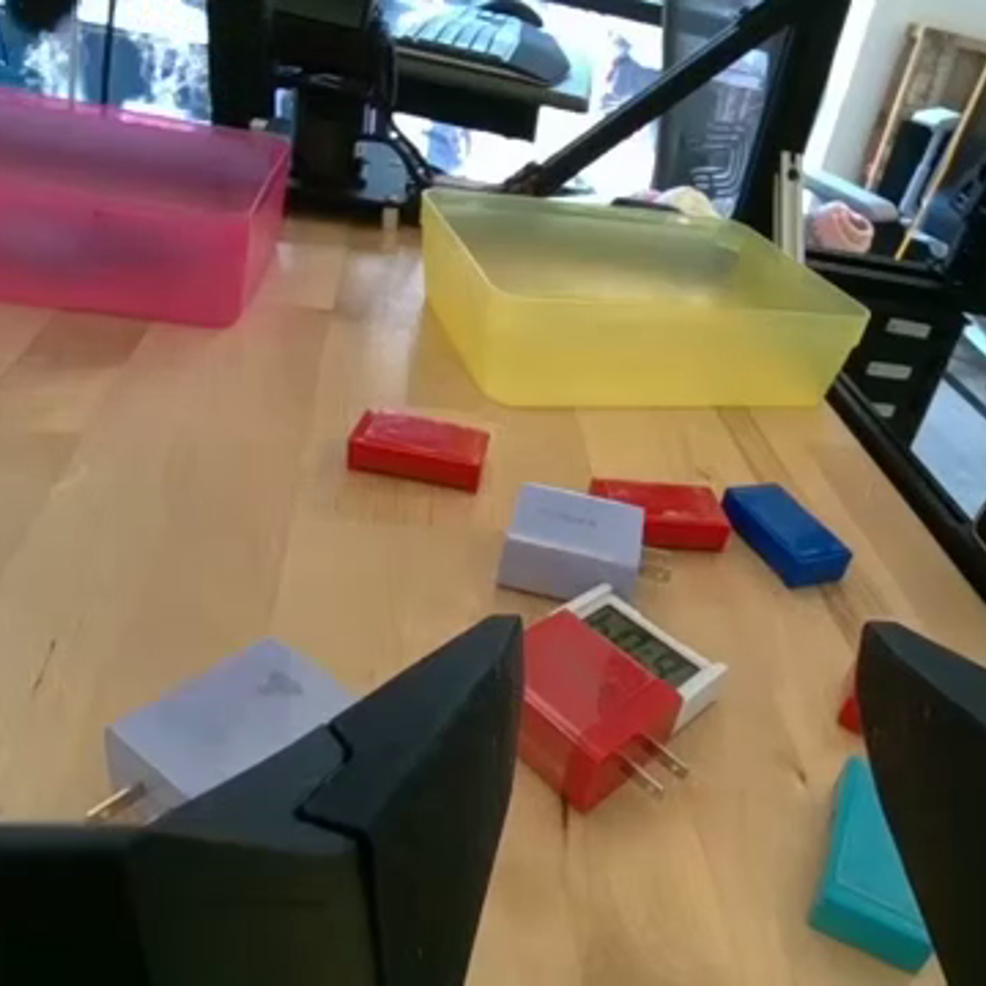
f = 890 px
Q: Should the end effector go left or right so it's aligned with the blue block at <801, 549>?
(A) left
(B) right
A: B
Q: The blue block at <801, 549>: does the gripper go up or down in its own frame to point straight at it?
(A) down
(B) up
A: A
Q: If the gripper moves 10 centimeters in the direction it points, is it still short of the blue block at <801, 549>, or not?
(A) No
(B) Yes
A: B
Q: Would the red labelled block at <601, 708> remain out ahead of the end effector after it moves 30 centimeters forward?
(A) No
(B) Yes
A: A
